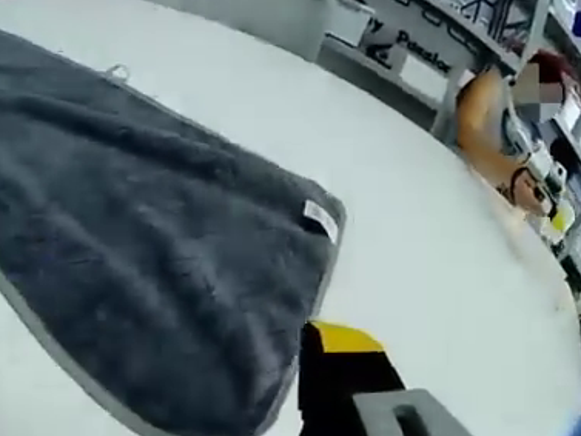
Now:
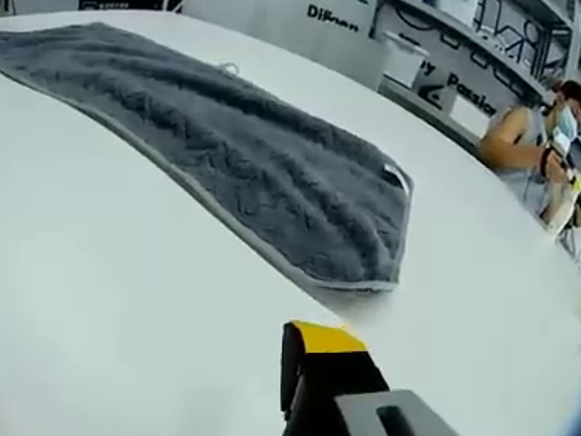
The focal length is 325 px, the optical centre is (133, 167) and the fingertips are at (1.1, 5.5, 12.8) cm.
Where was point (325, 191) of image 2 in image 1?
[199, 288]
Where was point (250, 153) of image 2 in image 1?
[95, 239]
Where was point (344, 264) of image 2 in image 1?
[206, 395]
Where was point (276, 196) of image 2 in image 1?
[122, 307]
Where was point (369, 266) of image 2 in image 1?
[243, 396]
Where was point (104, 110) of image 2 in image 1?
out of view
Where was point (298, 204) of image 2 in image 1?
[153, 313]
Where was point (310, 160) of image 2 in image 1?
[193, 221]
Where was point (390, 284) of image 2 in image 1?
[269, 416]
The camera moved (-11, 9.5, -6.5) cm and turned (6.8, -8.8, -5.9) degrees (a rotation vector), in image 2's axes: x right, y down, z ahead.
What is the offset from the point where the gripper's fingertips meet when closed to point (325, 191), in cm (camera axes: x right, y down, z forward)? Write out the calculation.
In image 1: (199, 288)
Lens distortion: significant, but it mostly cancels in the depth
Corrected for the turn = (199, 288) rotated by (-6.8, 8.8, 5.9) degrees = (242, 350)
Disparity in y = 350 - 191 = 159 px
Pixels from centre = 350 - 167 = 183 px
Depth = (focal length * move down - pixels from centre * move ahead) / disparity = (325 * 9.5 - 183 * (-6.5)) / 159 = (3087.5 - (-1189.5)) / 159 = 4277 / 159 = 26.9 cm
Right of the camera: about 18.2 cm
Down from the camera: about 2.3 cm
From the fingertips = (right, down, depth) - fingertips = (18.2, 2.3, 26.9) - (1.1, 5.5, 12.8) = (17.1, -3.2, 14.1) cm
Would closing now pinch that exact spot? no
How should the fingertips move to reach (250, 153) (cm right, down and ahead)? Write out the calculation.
In image 1: (95, 239)
Lens distortion: small
Corrected for the turn = (95, 239) rotated by (-6.8, 8.8, 5.9) degrees = (135, 278)
Disparity in y = 278 - 153 = 125 px
Pixels from centre = 278 - 167 = 111 px
Depth = (focal length * move down - pixels from centre * move ahead) / disparity = (325 * 9.5 - 111 * (-6.5)) / 125 = (3087.5 - (-721.5)) / 125 = 3809 / 125 = 30.5 cm
Right of the camera: about 11.5 cm
Down from the camera: about -1.4 cm
From the fingertips = (right, down, depth) - fingertips = (11.5, -1.4, 30.5) - (1.1, 5.5, 12.8) = (10.4, -6.9, 17.7) cm
Would closing now pinch that exact spot? no
